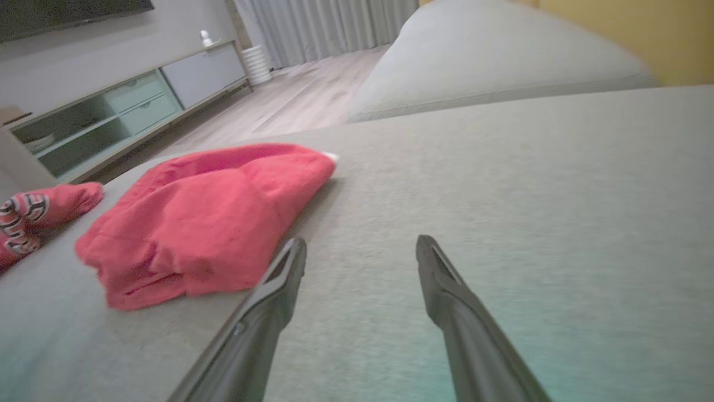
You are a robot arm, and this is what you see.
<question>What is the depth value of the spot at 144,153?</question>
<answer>Looks like 199.9 cm.</answer>
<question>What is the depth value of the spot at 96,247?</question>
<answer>Looks like 17.2 cm.</answer>
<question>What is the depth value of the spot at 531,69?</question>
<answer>Looks like 45.9 cm.</answer>
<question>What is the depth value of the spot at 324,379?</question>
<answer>Looks like 13.1 cm.</answer>
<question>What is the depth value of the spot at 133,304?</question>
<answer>Looks like 19.2 cm.</answer>
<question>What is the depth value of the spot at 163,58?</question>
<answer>Looks like 225.8 cm.</answer>
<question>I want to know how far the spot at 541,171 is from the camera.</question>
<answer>19.5 cm from the camera.</answer>
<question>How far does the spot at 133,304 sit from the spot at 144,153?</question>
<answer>Approximately 236.9 cm.</answer>
